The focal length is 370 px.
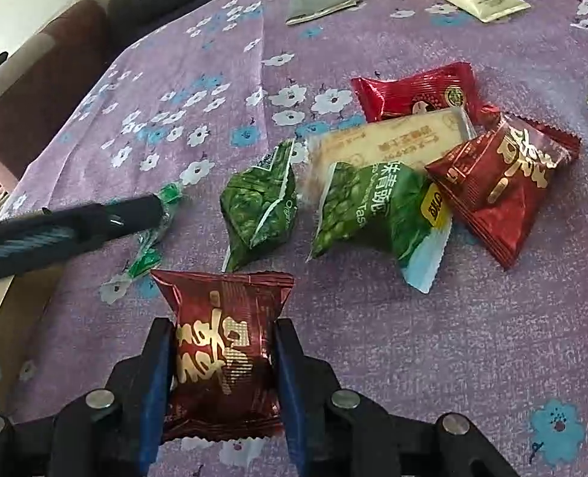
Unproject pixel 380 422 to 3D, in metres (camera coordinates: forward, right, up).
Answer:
(0.073, 0.021, -0.040)

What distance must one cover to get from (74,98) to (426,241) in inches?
63.43

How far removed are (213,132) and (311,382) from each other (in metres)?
0.22

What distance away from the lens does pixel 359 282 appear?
0.15 m

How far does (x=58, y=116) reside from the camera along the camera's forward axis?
1219mm

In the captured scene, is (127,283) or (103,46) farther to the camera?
(103,46)

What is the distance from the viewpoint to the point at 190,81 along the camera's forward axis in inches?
13.99

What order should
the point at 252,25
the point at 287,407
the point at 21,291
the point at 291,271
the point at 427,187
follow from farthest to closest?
1. the point at 252,25
2. the point at 21,291
3. the point at 291,271
4. the point at 427,187
5. the point at 287,407

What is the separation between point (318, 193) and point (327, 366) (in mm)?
107

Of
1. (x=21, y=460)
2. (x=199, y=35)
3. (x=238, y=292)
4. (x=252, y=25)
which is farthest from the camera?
(x=199, y=35)

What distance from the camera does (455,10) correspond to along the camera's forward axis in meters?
0.24

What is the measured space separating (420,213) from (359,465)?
9.6cm

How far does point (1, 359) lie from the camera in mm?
182

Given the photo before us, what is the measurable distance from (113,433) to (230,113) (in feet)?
0.80

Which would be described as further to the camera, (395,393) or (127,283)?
(127,283)

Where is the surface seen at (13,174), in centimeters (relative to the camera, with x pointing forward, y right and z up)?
(105.7, -100.1, 23.6)

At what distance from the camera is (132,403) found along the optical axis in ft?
0.24

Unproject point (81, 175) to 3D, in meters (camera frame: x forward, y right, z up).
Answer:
(0.329, -0.212, 0.065)

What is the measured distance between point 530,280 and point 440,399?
0.06 meters

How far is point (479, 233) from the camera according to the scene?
135 millimetres

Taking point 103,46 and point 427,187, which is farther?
point 103,46

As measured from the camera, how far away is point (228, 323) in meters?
0.10

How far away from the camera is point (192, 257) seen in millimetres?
196
